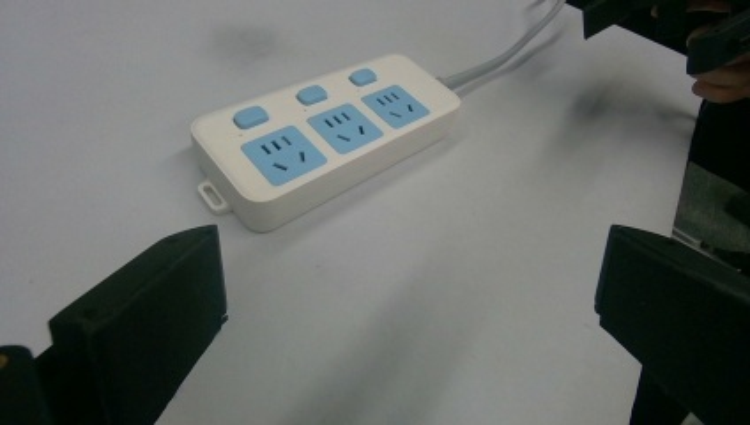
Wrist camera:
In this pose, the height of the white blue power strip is 0.03 m.
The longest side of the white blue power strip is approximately 0.17 m.
